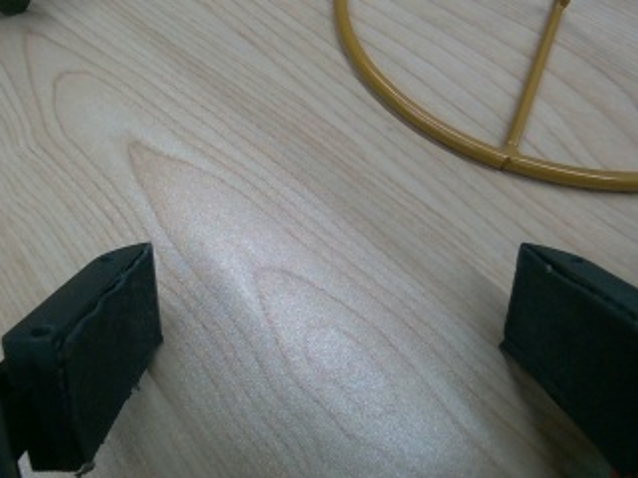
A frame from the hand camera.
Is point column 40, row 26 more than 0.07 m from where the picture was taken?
Yes.

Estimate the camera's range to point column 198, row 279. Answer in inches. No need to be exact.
4 in.

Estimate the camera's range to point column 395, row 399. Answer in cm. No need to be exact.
9 cm.

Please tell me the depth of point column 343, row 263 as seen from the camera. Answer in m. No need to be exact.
0.11 m.

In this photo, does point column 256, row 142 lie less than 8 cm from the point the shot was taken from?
No.

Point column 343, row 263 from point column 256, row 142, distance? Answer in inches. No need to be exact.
2 in.

